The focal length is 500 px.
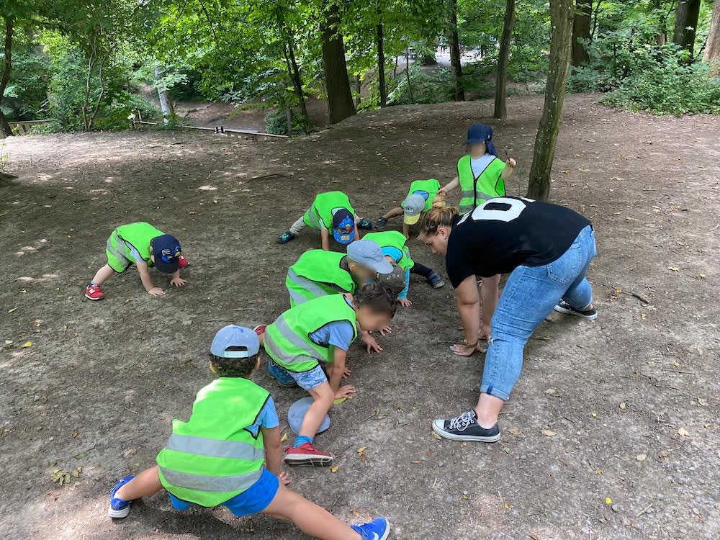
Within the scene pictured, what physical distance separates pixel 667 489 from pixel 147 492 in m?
2.56

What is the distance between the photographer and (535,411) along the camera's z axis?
9.98 feet

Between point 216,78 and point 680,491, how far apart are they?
15.3 metres

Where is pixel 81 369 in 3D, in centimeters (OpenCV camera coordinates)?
(-206, 74, 369)

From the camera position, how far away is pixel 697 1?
41.5 feet

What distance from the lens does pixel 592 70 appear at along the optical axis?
13078mm

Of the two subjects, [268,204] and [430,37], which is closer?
[268,204]

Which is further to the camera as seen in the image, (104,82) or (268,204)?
(104,82)

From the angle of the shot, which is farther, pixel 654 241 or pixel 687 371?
pixel 654 241

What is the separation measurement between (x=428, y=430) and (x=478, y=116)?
9531mm

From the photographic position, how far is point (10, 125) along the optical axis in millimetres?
17875

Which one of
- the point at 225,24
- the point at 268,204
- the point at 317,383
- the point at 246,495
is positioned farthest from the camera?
the point at 225,24

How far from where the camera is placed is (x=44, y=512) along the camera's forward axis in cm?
255

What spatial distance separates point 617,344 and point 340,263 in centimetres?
207

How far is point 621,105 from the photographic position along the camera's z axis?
1094cm

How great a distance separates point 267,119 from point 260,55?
22.2 ft

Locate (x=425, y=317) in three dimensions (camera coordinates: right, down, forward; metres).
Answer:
(0.55, 0.40, 4.19)

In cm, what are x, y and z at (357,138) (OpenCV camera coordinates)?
(-5, -269, 1021)

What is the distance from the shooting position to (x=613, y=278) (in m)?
4.42

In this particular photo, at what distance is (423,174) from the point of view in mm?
7688

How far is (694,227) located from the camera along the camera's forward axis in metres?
5.23

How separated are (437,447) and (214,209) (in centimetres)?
504

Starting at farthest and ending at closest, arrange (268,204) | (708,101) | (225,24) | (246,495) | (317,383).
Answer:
(225,24) > (708,101) > (268,204) > (317,383) > (246,495)
